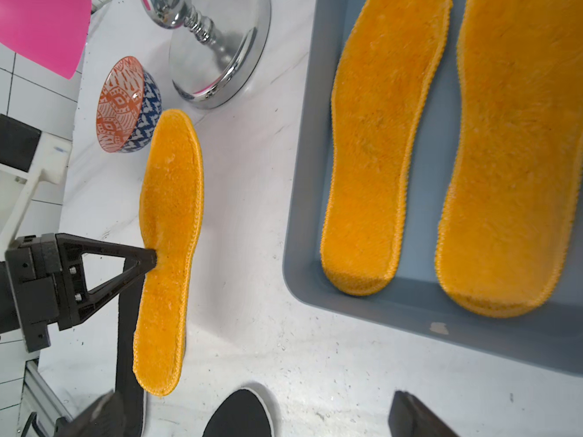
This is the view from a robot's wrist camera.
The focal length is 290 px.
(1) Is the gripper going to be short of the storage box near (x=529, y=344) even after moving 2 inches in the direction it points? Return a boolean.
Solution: true
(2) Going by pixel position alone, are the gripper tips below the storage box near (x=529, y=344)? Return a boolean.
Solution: true
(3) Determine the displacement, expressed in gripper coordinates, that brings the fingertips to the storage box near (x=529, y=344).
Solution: right by 15.3 centimeters, down by 3.3 centimeters and forward by 6.3 centimeters
